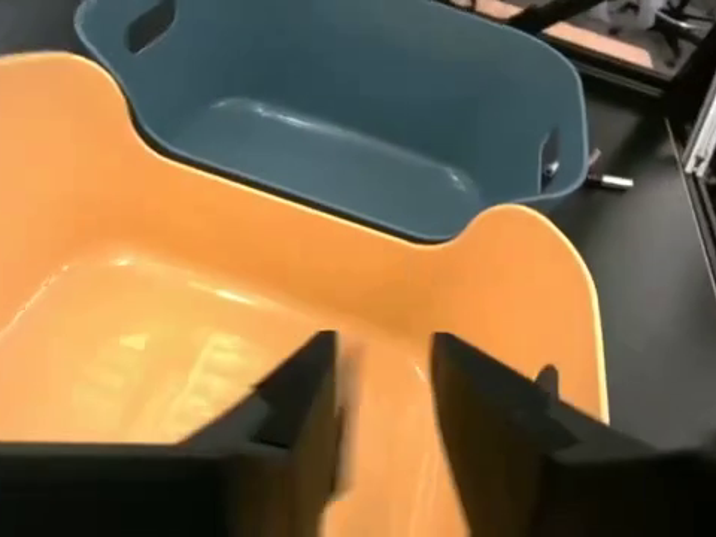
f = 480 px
the surface at 494,69 camera depth: 392 mm
viewer distance to the surface at 497,91: 400 mm
dist the surface at 494,69 to the surface at 319,366: 372 mm
camera-to-surface at 158,369 distance: 276 mm
range to the surface at 319,366: 86 mm
measured depth of the surface at 351,345: 303 mm
camera-to-surface at 211,243 distance: 290 mm
